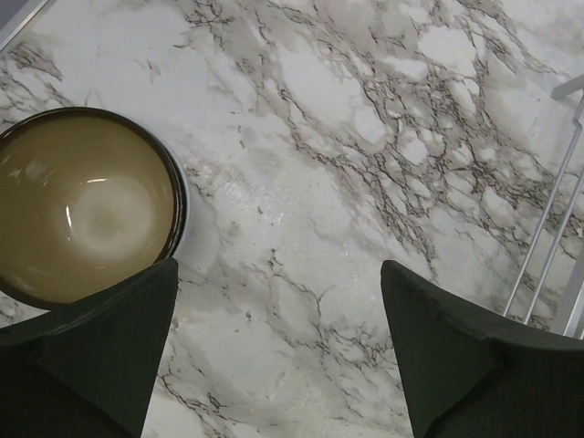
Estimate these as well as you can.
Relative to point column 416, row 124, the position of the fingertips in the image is lower.
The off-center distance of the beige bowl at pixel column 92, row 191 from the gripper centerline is 14.5 centimeters to the left.
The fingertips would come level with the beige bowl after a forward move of 10.8 centimeters.
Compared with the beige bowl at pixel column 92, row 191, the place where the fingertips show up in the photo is lower.
